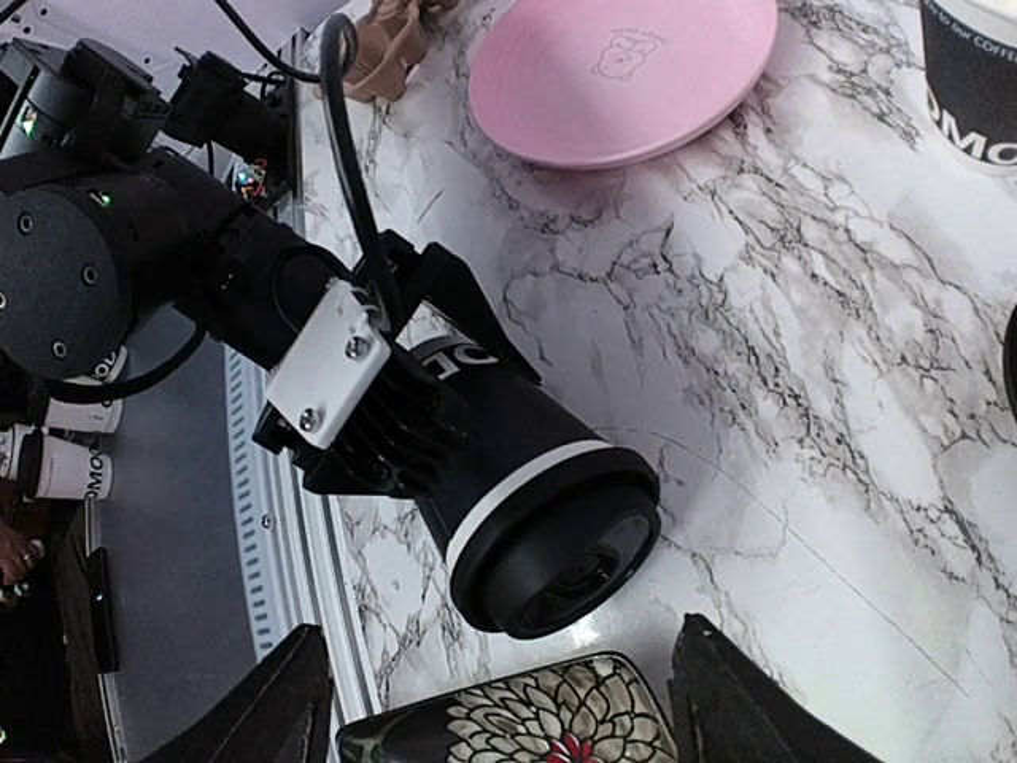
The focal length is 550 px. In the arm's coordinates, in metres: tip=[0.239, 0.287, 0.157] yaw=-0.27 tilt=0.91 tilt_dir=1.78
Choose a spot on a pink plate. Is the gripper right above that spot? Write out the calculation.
Pink plate: at (580, 83)
Spot straight below the gripper: (676, 590)
Gap right in the image ~ -0.018 m
Gap up in the image ~ 0.289 m
Image right, in the arm's axes = (cos(yaw), sin(yaw)) = (cos(-0.27), sin(-0.27)) = (0.964, -0.267)
Image up, in the arm's axes = (-sin(yaw), cos(yaw)) = (0.267, 0.964)
Move = gap right * image right + gap up * image up = -0.018 * (0.964, -0.267) + 0.289 * (0.267, 0.964) = (0.060, 0.283) m
New position = tip + move = (0.239, 0.287) + (0.060, 0.283) = (0.299, 0.570) m
Distance to move = sqrt(0.060**2 + 0.283**2) = 0.289 m
Lined up (within 0.02 m)? 0.289 >= 0.02, so no
